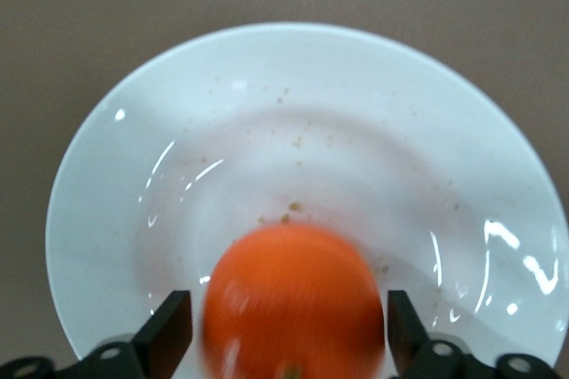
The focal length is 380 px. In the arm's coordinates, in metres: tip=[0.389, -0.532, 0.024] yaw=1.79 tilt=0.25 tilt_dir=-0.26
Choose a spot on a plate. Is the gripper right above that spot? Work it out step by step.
Plate: at (336, 127)
Where the gripper would land: (299, 263)
Gap right in the image ≈ 0.019 m
Gap up in the image ≈ 0.072 m
Image right, in the arm's axes = (cos(yaw), sin(yaw)) = (cos(1.79), sin(1.79)) = (-0.217, 0.976)
Image up, in the arm's axes = (-sin(yaw), cos(yaw)) = (-0.976, -0.217)
Move = gap right × image right + gap up × image up = 0.019 × (-0.217, 0.976) + 0.072 × (-0.976, -0.217) = (-0.074, 0.003) m
Goal = tip + move = (0.389, -0.532) + (-0.074, 0.003) = (0.315, -0.529) m
Length of the move = √((-0.074)² + 0.003²) = 0.074 m
Lined up (within 0.02 m)? 0.074 ≥ 0.02, so no
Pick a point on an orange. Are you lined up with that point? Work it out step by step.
Orange: at (294, 315)
Where the gripper would land: (299, 263)
Gap right in the image ≈ 0.008 m
Gap up in the image ≈ 0.023 m, ignoring height (the point only appears below the landing spot because of the viewpoint)
Image right, in the arm's axes = (cos(yaw), sin(yaw)) = (cos(1.79), sin(1.79)) = (-0.217, 0.976)
Image up, in the arm's axes = (-sin(yaw), cos(yaw)) = (-0.976, -0.217)
Move = gap right × image right + gap up × image up = 0.008 × (-0.217, 0.976) + 0.023 × (-0.976, -0.217) = (-0.024, 0.003) m
Goal = tip + move = (0.389, -0.532) + (-0.024, 0.003) = (0.365, -0.529) m
Length of the move = √((-0.024)² + 0.003²) = 0.024 m
Lined up (within 0.02 m)? 0.024 ≥ 0.02, so no
